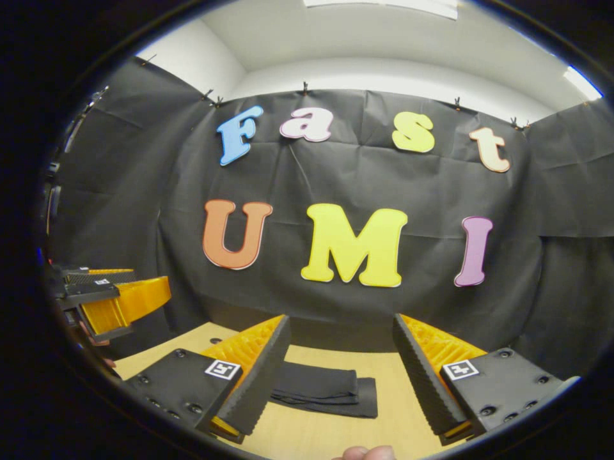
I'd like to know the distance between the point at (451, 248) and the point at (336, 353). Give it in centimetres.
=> 62.9
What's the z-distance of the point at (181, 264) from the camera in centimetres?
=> 73.0
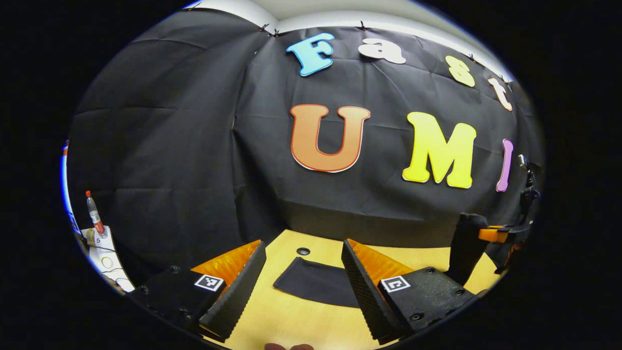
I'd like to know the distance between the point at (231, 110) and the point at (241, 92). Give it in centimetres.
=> 11.5
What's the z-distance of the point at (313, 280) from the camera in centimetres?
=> 38.2
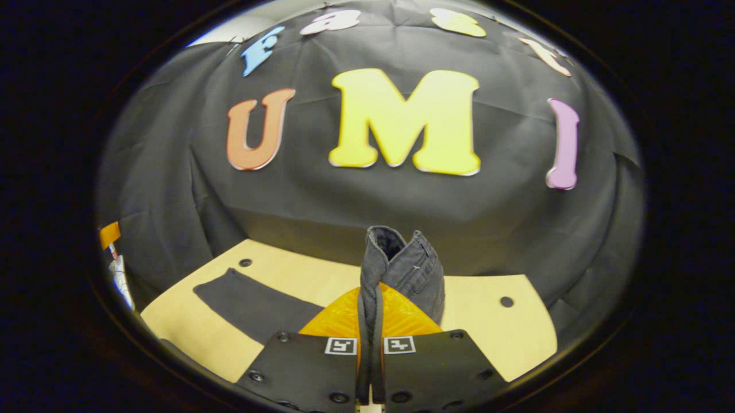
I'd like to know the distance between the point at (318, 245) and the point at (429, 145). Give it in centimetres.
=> 57.2
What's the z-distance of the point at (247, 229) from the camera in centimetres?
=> 74.0
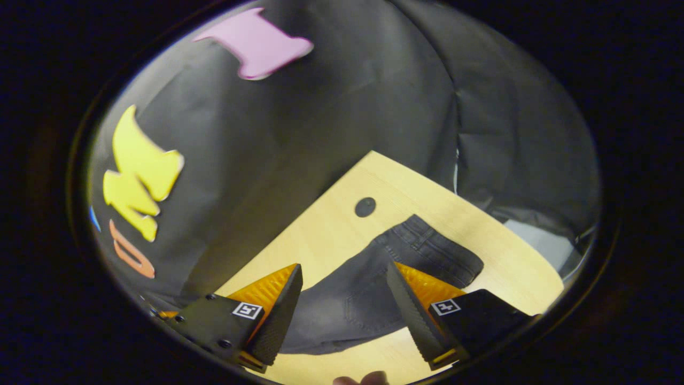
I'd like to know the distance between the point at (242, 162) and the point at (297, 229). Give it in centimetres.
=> 25.2
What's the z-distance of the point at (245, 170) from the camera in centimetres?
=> 31.4
